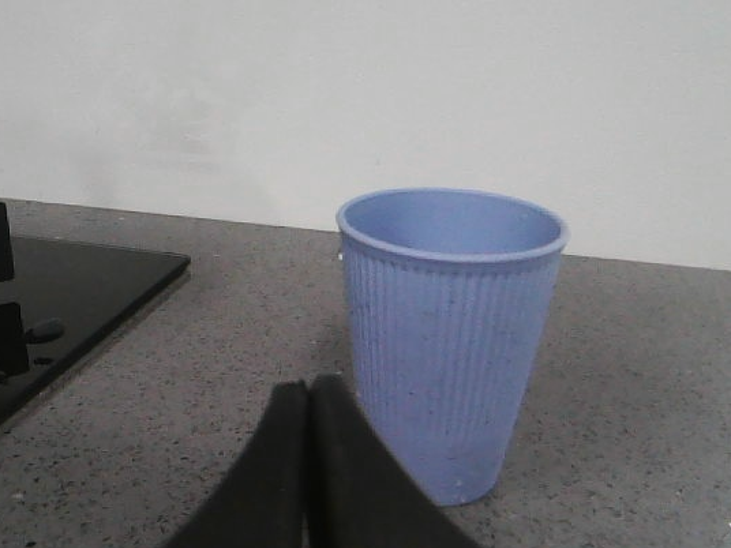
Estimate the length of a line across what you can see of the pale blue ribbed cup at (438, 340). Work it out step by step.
Actual size ≈ 6.6 cm
Opposite edges: (350, 316), (530, 365)
Size in the image = √((530 - 350)² + (365 - 316)²) = 187 px
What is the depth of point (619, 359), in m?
0.36
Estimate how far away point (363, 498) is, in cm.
7.7
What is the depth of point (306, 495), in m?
0.09
